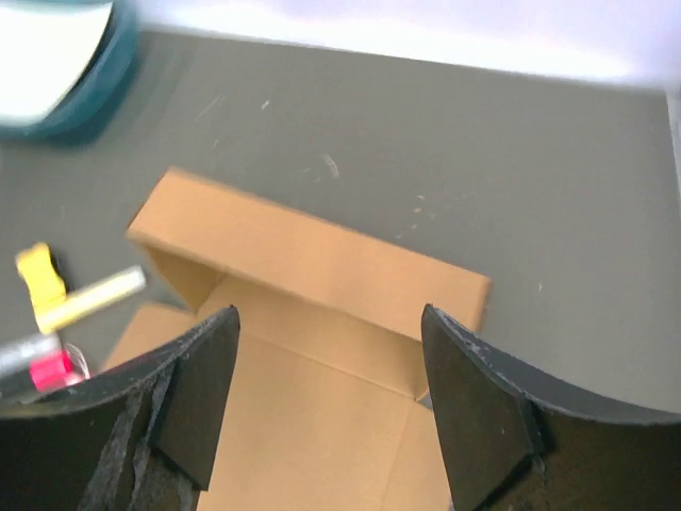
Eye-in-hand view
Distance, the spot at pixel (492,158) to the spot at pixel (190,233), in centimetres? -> about 39.5 cm
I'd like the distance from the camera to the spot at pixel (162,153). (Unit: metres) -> about 0.549 m
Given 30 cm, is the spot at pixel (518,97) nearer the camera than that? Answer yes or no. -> no
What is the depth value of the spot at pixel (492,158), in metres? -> about 0.531 m
